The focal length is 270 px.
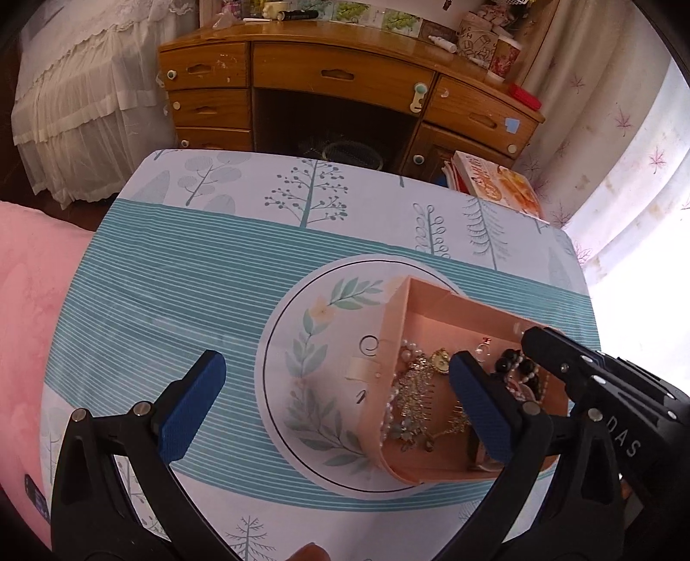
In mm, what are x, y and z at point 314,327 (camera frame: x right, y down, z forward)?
(-18, 43, 196)

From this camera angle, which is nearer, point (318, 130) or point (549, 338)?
point (549, 338)

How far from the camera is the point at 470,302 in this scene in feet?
0.569

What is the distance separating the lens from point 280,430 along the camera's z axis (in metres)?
0.155

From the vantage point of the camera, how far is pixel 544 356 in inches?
4.19

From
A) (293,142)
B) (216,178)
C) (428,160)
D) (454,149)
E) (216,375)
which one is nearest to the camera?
(216,375)

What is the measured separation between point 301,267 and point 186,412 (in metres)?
0.159

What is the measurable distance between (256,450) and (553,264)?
1.290ft

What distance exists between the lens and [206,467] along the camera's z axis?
5.12 inches

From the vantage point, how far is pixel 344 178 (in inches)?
11.13

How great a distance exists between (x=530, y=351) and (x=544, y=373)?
4.50 inches

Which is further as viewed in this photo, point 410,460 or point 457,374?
point 410,460

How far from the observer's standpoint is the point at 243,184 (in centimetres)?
25.8

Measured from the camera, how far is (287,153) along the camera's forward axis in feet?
3.096

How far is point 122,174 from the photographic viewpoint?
0.812m

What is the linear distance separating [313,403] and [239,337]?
72 millimetres

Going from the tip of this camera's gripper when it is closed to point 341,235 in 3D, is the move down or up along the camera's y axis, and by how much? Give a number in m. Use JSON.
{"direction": "up", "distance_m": 0.067}

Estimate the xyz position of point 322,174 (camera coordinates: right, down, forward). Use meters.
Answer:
(-0.017, -0.106, 0.281)

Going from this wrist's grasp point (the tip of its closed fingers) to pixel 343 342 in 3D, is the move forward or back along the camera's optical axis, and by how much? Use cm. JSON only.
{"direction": "forward", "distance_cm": 6.3}

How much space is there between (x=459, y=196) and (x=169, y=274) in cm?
32.9

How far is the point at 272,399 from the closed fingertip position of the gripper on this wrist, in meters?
0.079

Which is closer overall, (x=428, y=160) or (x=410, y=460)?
(x=410, y=460)

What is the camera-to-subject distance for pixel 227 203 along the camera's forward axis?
9.57 inches

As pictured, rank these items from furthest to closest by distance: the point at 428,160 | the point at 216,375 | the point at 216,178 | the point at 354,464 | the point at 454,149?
the point at 428,160
the point at 454,149
the point at 216,178
the point at 354,464
the point at 216,375

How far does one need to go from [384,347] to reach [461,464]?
4.69 inches

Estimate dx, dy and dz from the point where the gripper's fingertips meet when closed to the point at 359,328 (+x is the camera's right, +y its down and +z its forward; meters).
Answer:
(0.016, 0.009, 0.070)

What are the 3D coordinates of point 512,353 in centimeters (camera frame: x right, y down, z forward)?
(15.0, 7.1, 18.4)
